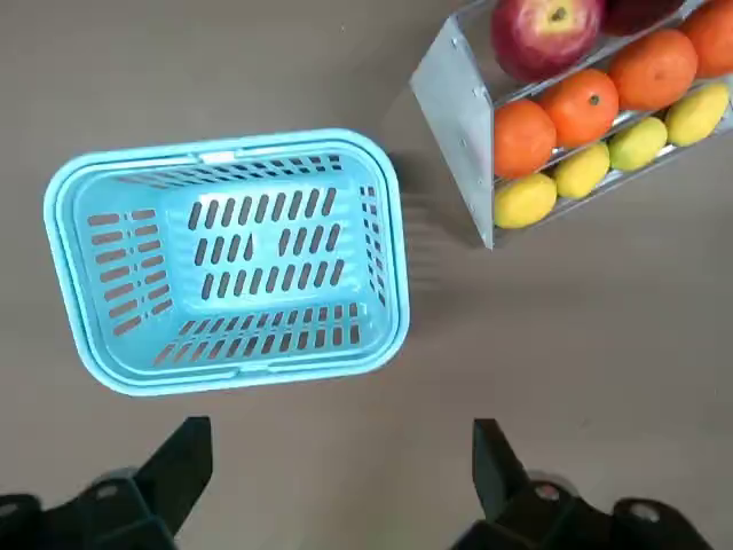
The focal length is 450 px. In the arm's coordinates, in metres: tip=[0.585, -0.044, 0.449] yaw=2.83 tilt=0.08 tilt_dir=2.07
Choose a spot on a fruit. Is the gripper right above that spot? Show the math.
Fruit: pixel (581, 103)
Where the gripper would land: (348, 259)
Error right in the image: about 0.226 m
Error up in the image: about 0.167 m
Image right, in the arm's axes = (cos(yaw), sin(yaw)) = (cos(2.83), sin(2.83)) = (-0.952, 0.307)
Image up, in the arm's axes = (-sin(yaw), cos(yaw)) = (-0.307, -0.952)
Move = error right * image right + error up * image up = 0.226 * (-0.952, 0.307) + 0.167 * (-0.307, -0.952) = (-0.266, -0.090) m
Goal = tip + move = (0.585, -0.044) + (-0.266, -0.090) = (0.319, -0.134) m
Distance to move = sqrt((-0.266)^2 + (-0.090)^2) = 0.281 m
Lined up (within 0.02 m)? 0.281 >= 0.02, so no
